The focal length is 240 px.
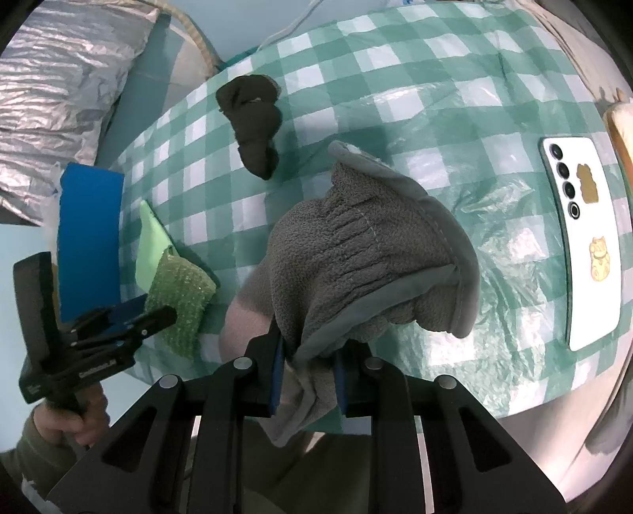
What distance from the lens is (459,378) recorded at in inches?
5.07

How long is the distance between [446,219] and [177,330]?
9.38 inches

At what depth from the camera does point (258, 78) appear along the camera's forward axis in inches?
6.26

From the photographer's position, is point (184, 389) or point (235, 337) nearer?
point (184, 389)

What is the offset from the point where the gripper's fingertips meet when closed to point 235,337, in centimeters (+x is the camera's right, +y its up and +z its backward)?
(-4.8, -1.7, -2.1)

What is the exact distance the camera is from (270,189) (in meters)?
0.189

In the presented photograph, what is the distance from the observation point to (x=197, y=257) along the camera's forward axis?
0.222 meters

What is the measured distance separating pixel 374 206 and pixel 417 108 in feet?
0.394

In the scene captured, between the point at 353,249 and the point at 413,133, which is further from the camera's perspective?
the point at 413,133

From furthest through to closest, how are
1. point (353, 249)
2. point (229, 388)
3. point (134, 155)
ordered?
1. point (134, 155)
2. point (353, 249)
3. point (229, 388)

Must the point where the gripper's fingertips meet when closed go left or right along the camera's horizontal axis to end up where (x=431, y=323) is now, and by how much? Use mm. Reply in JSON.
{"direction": "right", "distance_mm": 57}

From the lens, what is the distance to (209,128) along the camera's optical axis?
8.72 inches

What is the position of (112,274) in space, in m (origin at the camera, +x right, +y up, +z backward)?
(-0.302, -0.030, -0.290)

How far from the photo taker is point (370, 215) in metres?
0.085

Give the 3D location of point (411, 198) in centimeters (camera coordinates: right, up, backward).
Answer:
(3.7, 2.0, -7.9)

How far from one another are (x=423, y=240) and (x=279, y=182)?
0.439 ft

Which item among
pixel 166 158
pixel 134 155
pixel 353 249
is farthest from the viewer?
pixel 134 155

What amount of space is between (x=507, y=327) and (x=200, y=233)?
0.268 metres

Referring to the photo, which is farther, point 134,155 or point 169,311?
point 134,155

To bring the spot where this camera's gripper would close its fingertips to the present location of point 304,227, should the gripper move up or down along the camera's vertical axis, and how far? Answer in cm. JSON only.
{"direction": "up", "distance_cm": 4.8}

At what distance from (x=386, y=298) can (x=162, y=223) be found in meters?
0.263

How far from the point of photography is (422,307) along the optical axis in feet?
0.314

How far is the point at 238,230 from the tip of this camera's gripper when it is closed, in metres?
0.109

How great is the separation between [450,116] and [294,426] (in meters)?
0.233

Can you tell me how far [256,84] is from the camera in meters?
0.161

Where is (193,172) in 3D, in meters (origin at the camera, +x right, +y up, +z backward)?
(-0.120, 0.088, -0.229)

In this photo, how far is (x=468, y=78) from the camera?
4.71 inches
